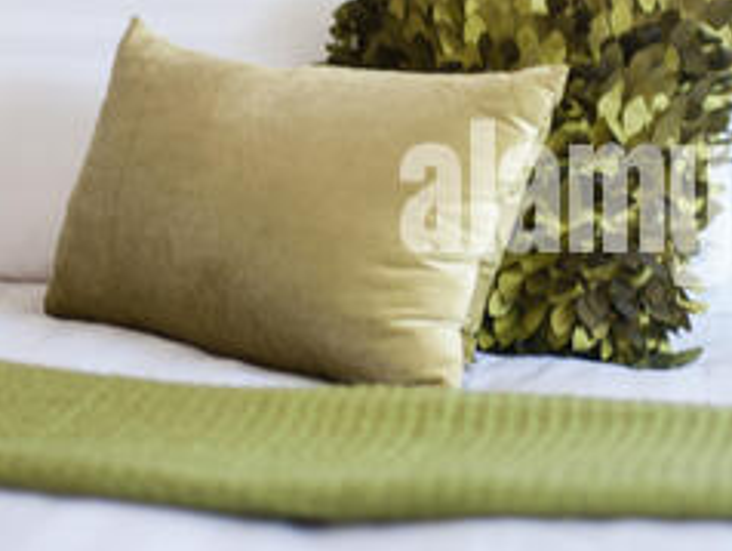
> what depth is the beige velvet pillow at (299,210) at
I need it in metres. A rough figure will do. Use a full sentence.
The range from the camera to the beige velvet pillow at (299,210) is 2.0 m.
> Find the distance between the green leaf cushion at (610,100) and the camera. I need it in metres. A rough figure will do. Use a full sentence.
Seen from the camera, the green leaf cushion at (610,100) lies at a depth of 2.1 m.
> Is point (1,78) less than 6 m out from the lens?
yep
> Is point (235,213) less than 0.8 m out from the lens?
nope
> Point (632,63) is how far from the camera (metres)? A rough figure will do. Tell me briefly.
Point (632,63) is at a depth of 2.1 m.
> 0.81 m — is point (278,352) closer than that to the camera?
nope
> What's the length of the vector from the beige velvet pillow at (299,210) to the green leaf cushion at (610,100) (metres)? A rough figure will do. Use a full sentence.
distance from the beige velvet pillow at (299,210) to the green leaf cushion at (610,100) is roughly 0.4 m
